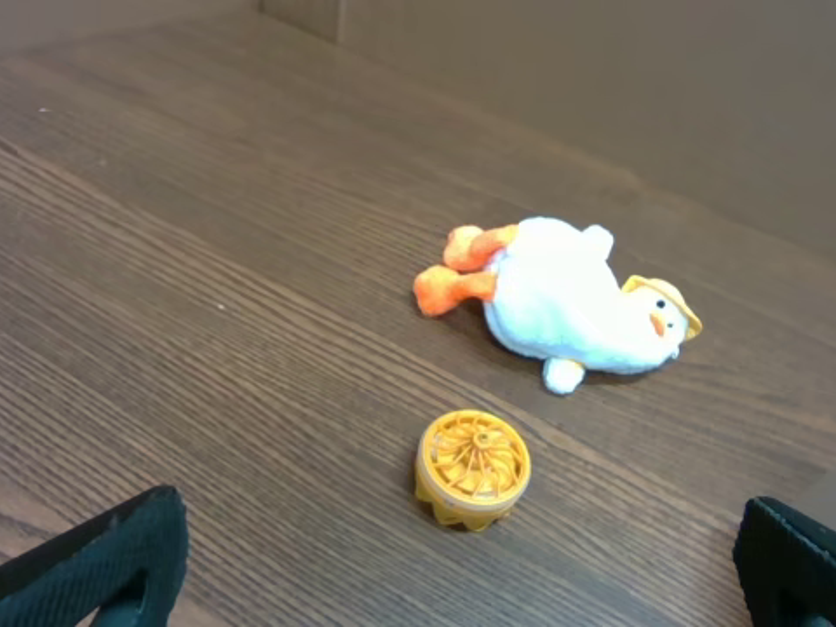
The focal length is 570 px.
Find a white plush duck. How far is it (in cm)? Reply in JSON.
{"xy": [577, 323], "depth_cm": 31.0}
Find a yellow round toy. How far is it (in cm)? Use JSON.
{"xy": [472, 453], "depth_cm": 25.1}
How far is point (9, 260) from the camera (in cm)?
30.0
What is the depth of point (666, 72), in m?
0.527
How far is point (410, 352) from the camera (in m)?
0.323
